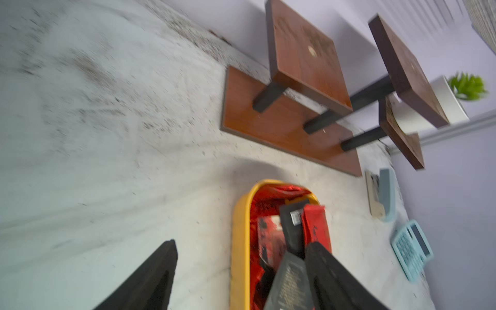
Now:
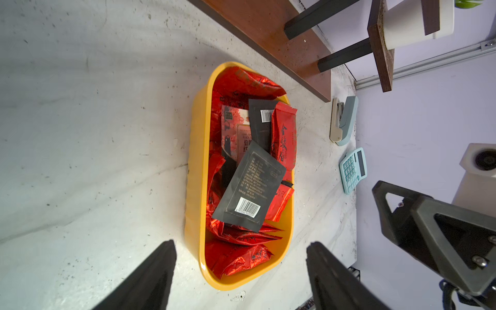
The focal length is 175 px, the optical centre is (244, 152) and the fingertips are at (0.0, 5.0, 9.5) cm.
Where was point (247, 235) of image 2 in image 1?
out of view
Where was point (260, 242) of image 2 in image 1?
out of view
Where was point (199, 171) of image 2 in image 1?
[241, 281]
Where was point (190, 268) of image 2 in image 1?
out of view
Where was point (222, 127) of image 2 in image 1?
[258, 237]
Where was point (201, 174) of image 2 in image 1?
[244, 284]
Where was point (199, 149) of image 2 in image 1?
[241, 260]
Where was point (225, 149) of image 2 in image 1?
[263, 258]
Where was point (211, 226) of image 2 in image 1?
out of view
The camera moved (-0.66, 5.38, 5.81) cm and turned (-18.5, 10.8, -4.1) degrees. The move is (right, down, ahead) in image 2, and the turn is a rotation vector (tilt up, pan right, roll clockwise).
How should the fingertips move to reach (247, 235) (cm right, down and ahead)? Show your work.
In image 1: out of view, so can't triangulate
Depth ≈ 21.9 cm
Right of the camera ≈ 0.5 cm
Down from the camera ≈ 9.8 cm
Offset = (right, down, depth) − fingertips = (0.5, 9.8, 21.9) − (0.0, 5.0, 9.5) = (0.5, 4.8, 12.4) cm
If I closed now, would that point be between the fingertips? no
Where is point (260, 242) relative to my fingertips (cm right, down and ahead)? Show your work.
In image 1: out of view, so can't triangulate
Depth ≈ 22.7 cm
Right of the camera ≈ 2.1 cm
Down from the camera ≈ 10.9 cm
Offset = (right, down, depth) − fingertips = (2.1, 10.9, 22.7) − (0.0, 5.0, 9.5) = (2.1, 5.9, 13.2) cm
If I closed now, would that point be between the fingertips? no
